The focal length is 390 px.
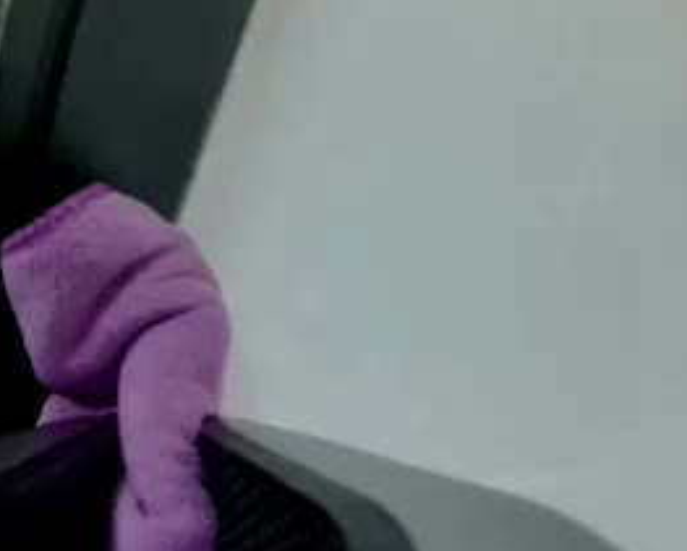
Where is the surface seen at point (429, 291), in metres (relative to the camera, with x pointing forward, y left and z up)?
(0.108, -0.022, -0.004)

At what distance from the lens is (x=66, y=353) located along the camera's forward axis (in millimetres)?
81

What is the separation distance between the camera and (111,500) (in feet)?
0.27

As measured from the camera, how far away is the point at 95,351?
0.08 m

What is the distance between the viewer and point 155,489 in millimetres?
81

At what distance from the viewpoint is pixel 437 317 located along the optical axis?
108 millimetres

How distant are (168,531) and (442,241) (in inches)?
3.72

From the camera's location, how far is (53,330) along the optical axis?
79 millimetres

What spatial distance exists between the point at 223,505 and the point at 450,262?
7.9 cm

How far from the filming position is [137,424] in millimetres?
84

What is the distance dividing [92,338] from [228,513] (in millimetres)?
53

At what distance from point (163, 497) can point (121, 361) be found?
0.04 meters

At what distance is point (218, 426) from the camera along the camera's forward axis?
0.304ft

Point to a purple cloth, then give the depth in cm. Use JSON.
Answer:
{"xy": [134, 395], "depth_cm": 8.6}

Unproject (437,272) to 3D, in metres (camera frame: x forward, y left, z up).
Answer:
(0.107, -0.024, 0.000)
